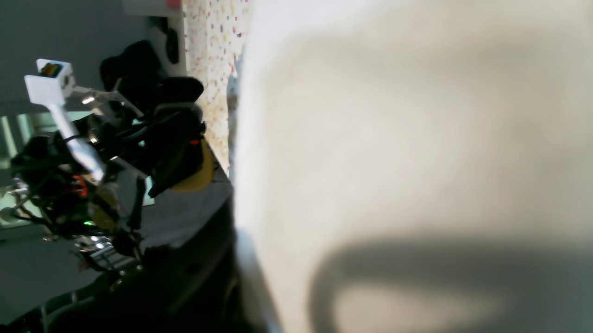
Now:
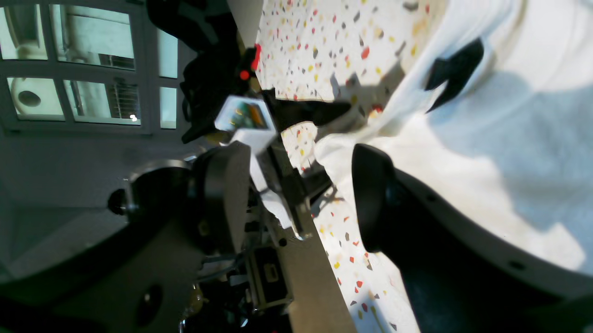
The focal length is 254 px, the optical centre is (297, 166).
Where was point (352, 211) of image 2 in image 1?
[246, 159]
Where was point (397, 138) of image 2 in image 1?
[250, 94]
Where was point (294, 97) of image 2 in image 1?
[207, 108]
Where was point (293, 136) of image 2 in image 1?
[214, 137]
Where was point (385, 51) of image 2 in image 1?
[233, 46]
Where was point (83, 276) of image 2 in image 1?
on the gripper
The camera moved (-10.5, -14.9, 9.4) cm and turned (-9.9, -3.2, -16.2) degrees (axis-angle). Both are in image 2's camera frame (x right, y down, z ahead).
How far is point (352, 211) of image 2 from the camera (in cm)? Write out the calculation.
Same point in image 1: (246, 159)
Lens distortion: small
Corrected for the turn = (246, 159) rotated by (9.9, 3.2, 16.2) degrees = (270, 103)
Parallax in y = 103 - 211 = -108 px
Pixels from centre = 103 - 166 = -63 px
Depth = (focal length * move down - pixels from centre * move ahead) / parallax = (254 * (-14.9) - (-63) * 9.4) / (-108) = (-3784.6 - (-592.2)) / (-108) = -3192.4 / (-108) = 29.6 cm
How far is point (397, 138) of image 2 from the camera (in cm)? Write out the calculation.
Same point in image 1: (250, 94)
Lens distortion: small
Corrected for the turn = (250, 94) rotated by (9.9, 3.2, 16.2) degrees = (291, 36)
Parallax in x = 291 - 397 = -106 px
Pixels from centre = 291 - 297 = -6 px
Depth = (focal length * move right - pixels from centre * move ahead) / parallax = (254 * (-10.5) - (-6) * 9.4) / (-106) = (-2667 - (-56.4)) / (-106) = -2610.6 / (-106) = 24.6 cm
